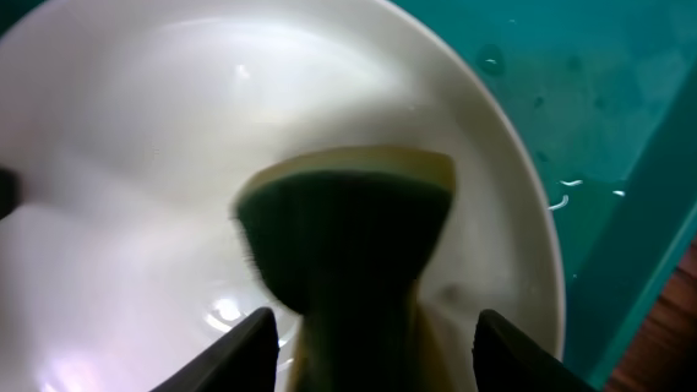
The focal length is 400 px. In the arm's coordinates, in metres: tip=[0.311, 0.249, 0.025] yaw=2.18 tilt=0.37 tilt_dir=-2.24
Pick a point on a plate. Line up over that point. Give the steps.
Plate: at (185, 74)
Where the gripper would land: (384, 287)
Offset right in the picture ≈ -0.063 m
Offset up in the picture ≈ 0.067 m
Picture right, in the arm's axes = (cos(yaw), sin(yaw)) = (cos(2.18), sin(2.18)) = (-0.572, 0.820)
Picture up, in the arm's axes = (-sin(yaw), cos(yaw)) = (-0.820, -0.572)
Move = offset right × picture right + offset up × picture up = -0.063 × (-0.572, 0.820) + 0.067 × (-0.820, -0.572) = (-0.019, -0.090) m
New position = tip + move = (0.311, 0.249) + (-0.019, -0.090) = (0.292, 0.159) m
Distance to move = √((-0.019)² + (-0.090)²) = 0.092 m
Lined up before the move (within 0.02 m)? 0.092 ≥ 0.02, so no
